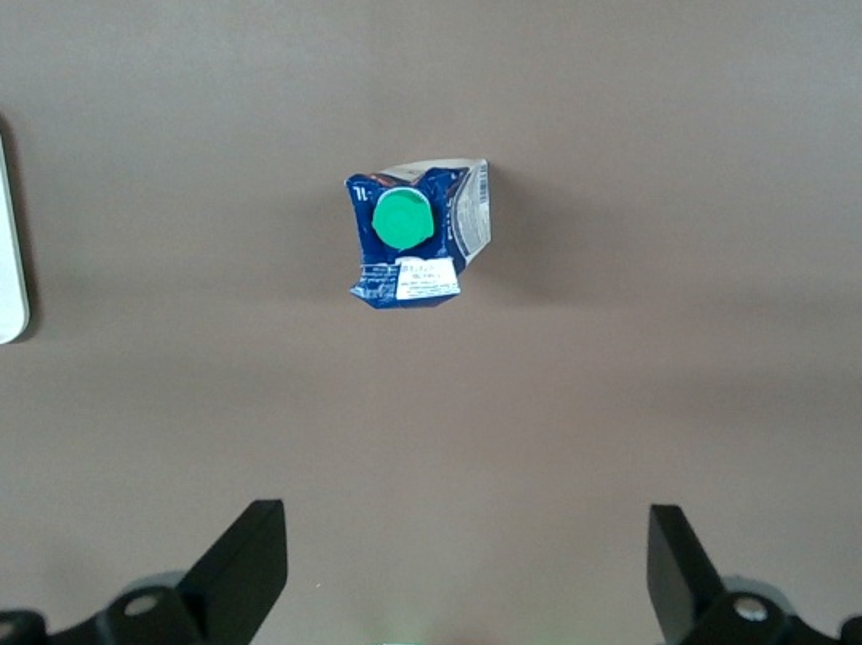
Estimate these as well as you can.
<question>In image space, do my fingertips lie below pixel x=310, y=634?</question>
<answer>No</answer>
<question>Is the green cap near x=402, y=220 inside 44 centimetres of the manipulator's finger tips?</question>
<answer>Yes</answer>
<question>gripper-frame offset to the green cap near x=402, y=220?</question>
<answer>Left: 4.9 centimetres, up: 8.0 centimetres and forward: 18.4 centimetres</answer>
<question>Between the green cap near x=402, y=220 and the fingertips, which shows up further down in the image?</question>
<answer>The fingertips</answer>
